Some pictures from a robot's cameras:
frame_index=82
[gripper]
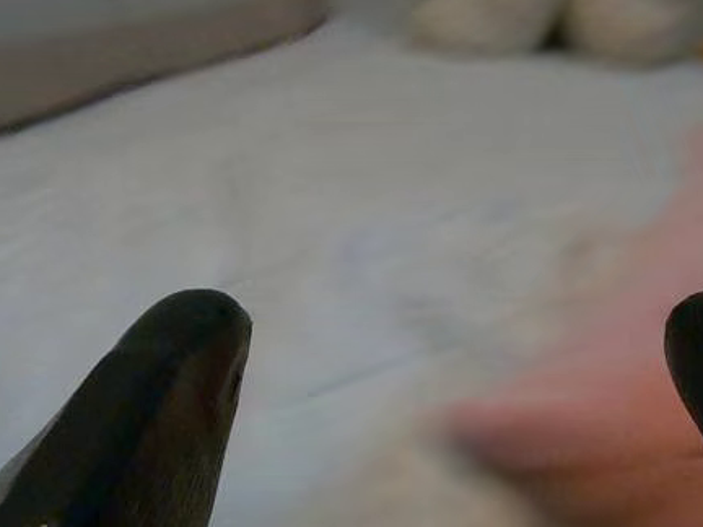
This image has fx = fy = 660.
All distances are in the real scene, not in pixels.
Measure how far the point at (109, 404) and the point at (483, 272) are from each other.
38.8 cm.

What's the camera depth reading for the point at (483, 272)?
44.1 cm.

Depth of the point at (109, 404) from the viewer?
7.0 cm.

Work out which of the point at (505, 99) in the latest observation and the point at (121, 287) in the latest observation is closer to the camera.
The point at (121, 287) in the latest observation.

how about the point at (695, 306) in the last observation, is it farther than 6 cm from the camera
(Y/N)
Y.

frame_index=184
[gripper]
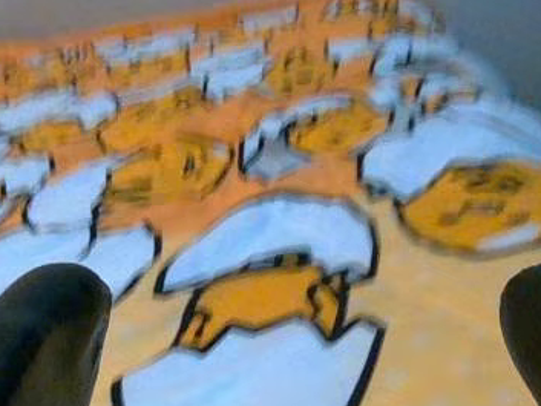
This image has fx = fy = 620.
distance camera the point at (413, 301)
34.0 cm.

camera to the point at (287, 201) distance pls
46.4 cm.

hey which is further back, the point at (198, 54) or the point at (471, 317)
The point at (198, 54).

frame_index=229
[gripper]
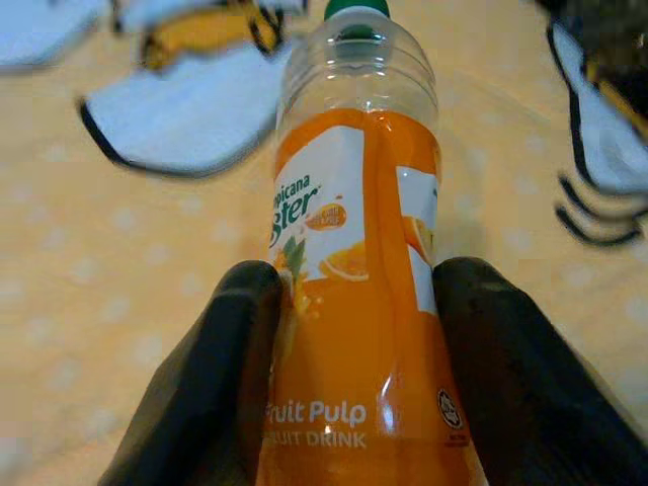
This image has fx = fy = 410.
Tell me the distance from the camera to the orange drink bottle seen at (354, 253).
9.6 cm.

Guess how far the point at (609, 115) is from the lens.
22.0 cm.

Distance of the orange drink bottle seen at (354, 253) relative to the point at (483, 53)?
21.4 cm.

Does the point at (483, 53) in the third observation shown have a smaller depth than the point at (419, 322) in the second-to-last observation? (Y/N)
Y.

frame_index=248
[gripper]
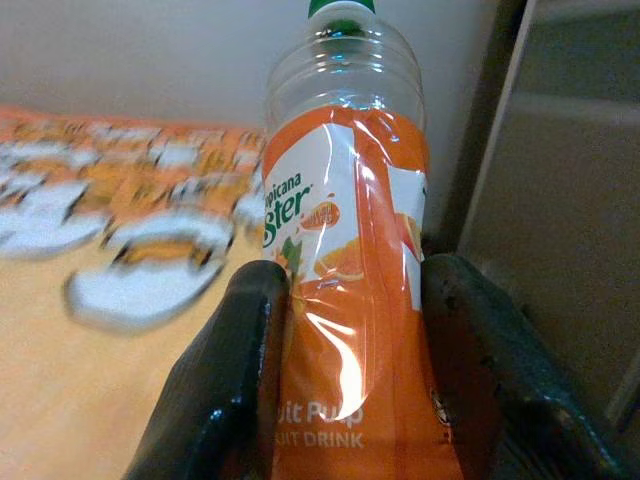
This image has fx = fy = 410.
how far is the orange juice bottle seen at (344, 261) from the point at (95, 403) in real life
23.4 cm.

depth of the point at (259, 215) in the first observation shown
52.7 cm.

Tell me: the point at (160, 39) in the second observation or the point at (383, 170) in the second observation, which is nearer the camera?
The point at (383, 170) in the second observation.

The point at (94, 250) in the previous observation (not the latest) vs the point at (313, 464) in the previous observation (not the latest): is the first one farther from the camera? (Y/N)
Y.

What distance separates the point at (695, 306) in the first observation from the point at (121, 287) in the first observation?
39.5 cm.

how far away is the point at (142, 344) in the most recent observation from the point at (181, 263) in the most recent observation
13.0 cm.

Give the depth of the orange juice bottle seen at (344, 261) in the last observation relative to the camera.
9.3 cm.

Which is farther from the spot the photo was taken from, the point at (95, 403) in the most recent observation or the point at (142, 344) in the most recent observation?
The point at (142, 344) in the most recent observation.

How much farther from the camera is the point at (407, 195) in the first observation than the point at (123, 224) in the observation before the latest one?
37.2 cm.

